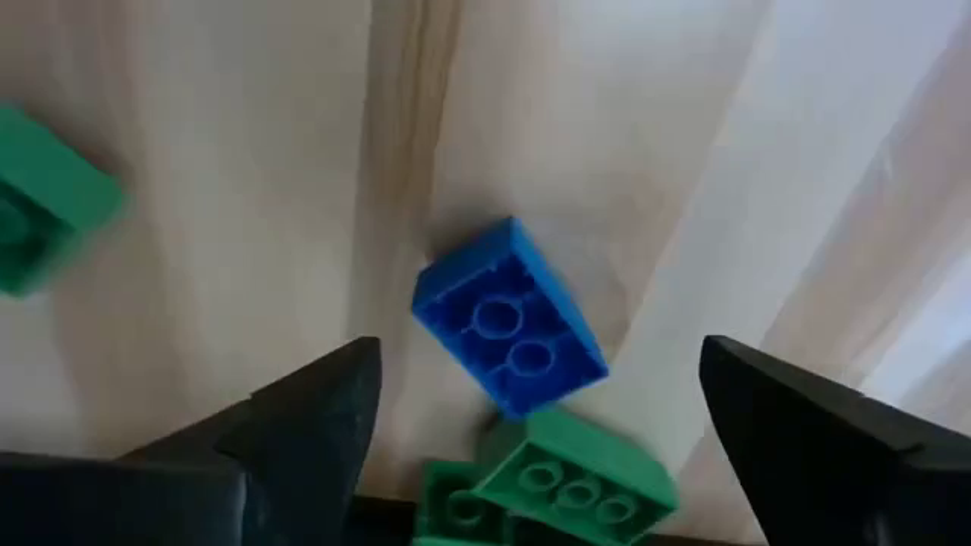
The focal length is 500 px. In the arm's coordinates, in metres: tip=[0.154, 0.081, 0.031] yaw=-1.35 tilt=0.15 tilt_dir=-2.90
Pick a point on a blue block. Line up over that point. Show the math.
Blue block: pixel (509, 316)
Spot straight below the gripper: (533, 299)
Offset right in the picture ≈ -0.006 m
Offset up in the picture ≈ -0.006 m
Picture right, in the arm's axes = (cos(yaw), sin(yaw)) = (cos(-1.35), sin(-1.35)) = (0.219, -0.976)
Picture up, in the arm's axes = (-sin(yaw), cos(yaw)) = (0.976, 0.219)
Move = offset right × picture right + offset up × picture up = -0.006 × (0.219, -0.976) + (-0.006) × (0.976, 0.219) = (-0.007, 0.005) m
Goal = tip + move = (0.154, 0.081) + (-0.007, 0.005) = (0.147, 0.086) m
Distance to move = √((-0.007)² + 0.005²) = 0.009 m
Already lined up (within 0.02 m)? 0.009 < 0.02, so yes
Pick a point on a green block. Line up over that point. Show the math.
Green block: pixel (569, 483)
Spot straight below the gripper: (533, 299)
Offset right in the picture ≈ 0.016 m
Offset up in the picture ≈ -0.077 m
Picture right, in the arm's axes = (cos(yaw), sin(yaw)) = (cos(-1.35), sin(-1.35)) = (0.219, -0.976)
Picture up, in the arm's axes = (-sin(yaw), cos(yaw)) = (0.976, 0.219)
Move = offset right × picture right + offset up × picture up = 0.016 × (0.219, -0.976) + (-0.077) × (0.976, 0.219) = (-0.072, -0.032) m
Goal = tip + move = (0.154, 0.081) + (-0.072, -0.032) = (0.082, 0.049) m
Distance to move = √((-0.072)² + (-0.032)²) = 0.079 m
Already lined up (within 0.02 m)? 0.079 ≥ 0.02, so no
